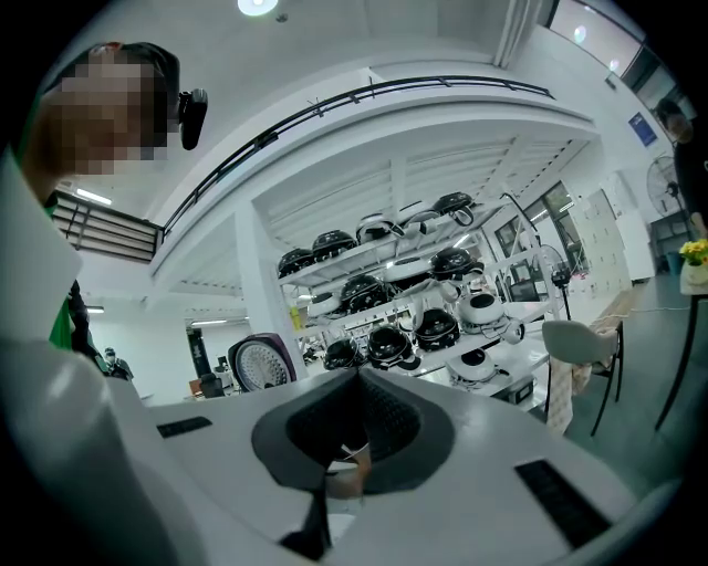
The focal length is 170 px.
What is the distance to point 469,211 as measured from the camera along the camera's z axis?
0.97m

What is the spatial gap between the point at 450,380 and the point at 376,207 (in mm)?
2551

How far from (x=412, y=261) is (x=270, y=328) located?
1085 mm

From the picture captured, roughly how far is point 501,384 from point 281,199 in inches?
94.80

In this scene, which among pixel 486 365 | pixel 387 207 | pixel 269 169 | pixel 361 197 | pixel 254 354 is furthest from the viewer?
pixel 387 207

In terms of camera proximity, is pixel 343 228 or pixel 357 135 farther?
pixel 343 228

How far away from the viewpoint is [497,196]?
2.83 metres

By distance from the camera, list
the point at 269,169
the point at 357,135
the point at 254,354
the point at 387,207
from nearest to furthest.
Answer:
1. the point at 254,354
2. the point at 357,135
3. the point at 269,169
4. the point at 387,207

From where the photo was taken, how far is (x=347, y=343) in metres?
1.44

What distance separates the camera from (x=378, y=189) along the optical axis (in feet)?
7.06

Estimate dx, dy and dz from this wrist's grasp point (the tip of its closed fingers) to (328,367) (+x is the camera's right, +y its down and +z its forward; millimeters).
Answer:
(-235, 597, 1144)

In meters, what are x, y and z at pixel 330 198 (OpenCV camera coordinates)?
(-0.369, -1.165, 2.033)

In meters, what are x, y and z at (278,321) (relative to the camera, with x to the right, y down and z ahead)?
(-0.599, 0.259, 1.167)

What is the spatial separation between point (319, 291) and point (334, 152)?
1.37 m

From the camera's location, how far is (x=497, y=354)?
122.6cm

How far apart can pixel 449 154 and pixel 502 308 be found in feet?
6.82

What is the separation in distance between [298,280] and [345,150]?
45.02 inches

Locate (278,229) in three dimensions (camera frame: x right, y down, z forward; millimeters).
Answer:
(-1180, -846, 2254)

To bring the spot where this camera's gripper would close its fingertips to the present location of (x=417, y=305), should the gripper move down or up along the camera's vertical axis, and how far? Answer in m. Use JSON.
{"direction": "down", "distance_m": 0.065}

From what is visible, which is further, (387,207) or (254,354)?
(387,207)

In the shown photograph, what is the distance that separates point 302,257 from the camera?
1.27 meters

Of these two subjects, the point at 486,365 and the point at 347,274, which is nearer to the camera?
the point at 486,365

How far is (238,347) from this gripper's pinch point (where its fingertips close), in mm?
619

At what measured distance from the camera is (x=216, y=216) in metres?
1.36

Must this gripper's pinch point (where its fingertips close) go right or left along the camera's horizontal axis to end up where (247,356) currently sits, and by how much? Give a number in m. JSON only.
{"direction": "left", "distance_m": 0.399}

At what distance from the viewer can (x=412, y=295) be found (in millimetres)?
1015

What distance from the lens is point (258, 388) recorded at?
51.7 centimetres
